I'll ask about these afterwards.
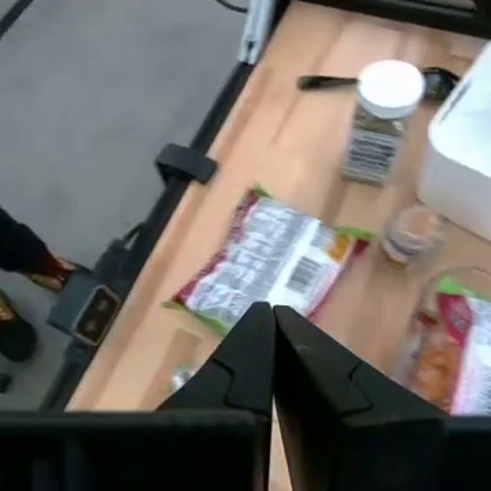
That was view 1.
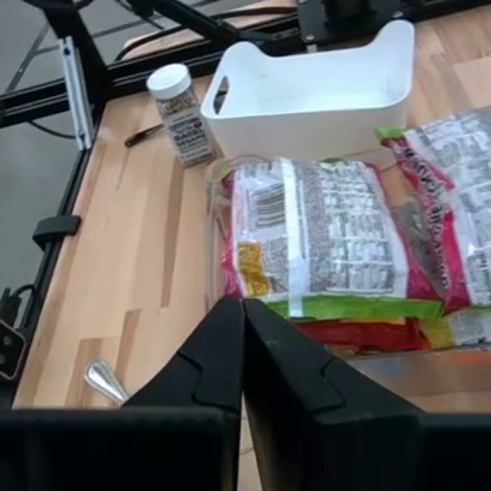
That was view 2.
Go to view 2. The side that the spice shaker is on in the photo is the left.
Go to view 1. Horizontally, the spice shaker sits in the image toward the right.
